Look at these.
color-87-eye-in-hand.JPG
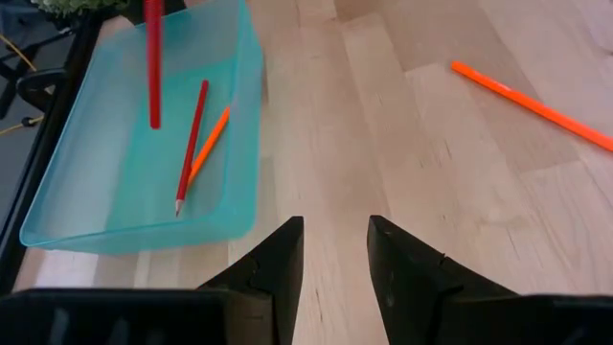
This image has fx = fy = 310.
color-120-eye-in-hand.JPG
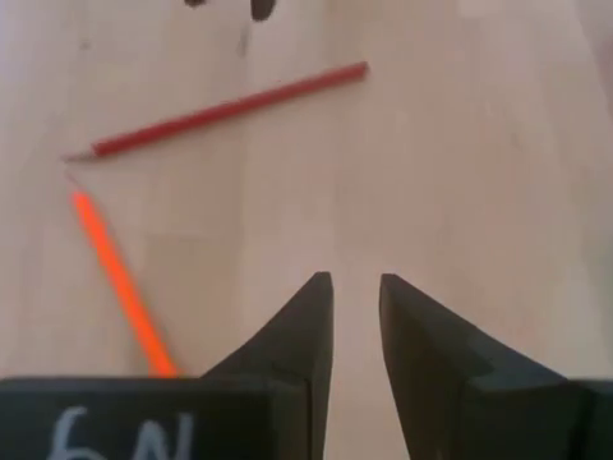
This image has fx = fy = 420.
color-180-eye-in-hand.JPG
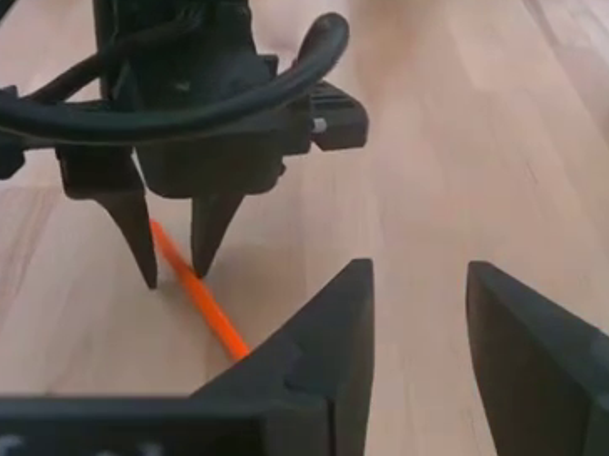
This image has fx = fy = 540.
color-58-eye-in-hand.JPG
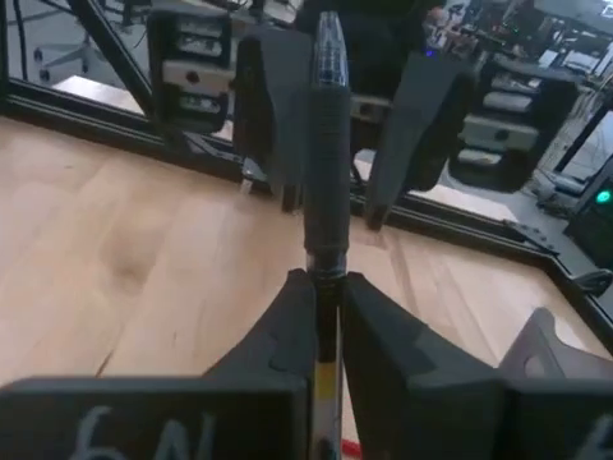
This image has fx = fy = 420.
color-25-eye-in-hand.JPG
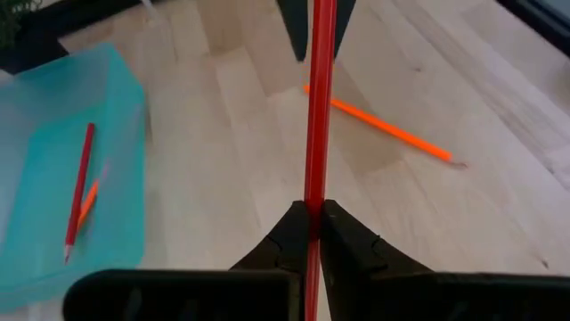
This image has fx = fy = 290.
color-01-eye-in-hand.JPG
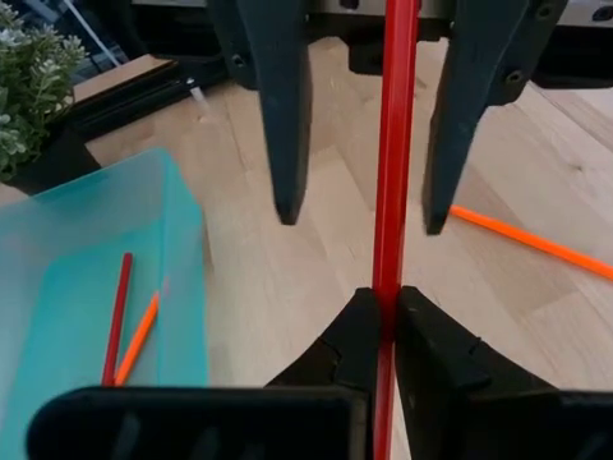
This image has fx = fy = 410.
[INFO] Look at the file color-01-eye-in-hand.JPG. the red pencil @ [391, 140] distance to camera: 0.092m
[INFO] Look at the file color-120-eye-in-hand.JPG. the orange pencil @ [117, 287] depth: 0.192m
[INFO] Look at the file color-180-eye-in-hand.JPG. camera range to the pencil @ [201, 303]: 0.287m
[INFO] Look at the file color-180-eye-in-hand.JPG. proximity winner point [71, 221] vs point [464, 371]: Point [464, 371]
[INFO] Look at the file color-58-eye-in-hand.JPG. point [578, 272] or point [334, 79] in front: Point [334, 79]
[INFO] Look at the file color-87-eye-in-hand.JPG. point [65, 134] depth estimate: 0.319m
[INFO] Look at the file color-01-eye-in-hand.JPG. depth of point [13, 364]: 0.363m
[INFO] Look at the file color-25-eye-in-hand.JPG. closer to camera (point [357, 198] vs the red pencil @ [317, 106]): The red pencil @ [317, 106]
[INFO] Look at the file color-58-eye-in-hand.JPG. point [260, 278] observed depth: 0.373m
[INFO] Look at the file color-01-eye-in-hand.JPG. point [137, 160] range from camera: 0.370m
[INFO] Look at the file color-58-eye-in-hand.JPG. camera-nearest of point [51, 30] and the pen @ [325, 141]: The pen @ [325, 141]
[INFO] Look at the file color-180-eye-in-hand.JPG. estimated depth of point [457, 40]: 0.480m
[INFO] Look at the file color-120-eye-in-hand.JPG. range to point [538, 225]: 0.229m
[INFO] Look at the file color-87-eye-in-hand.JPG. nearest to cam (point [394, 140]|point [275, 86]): Point [394, 140]
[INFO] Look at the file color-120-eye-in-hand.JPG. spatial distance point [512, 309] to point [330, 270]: 0.097m
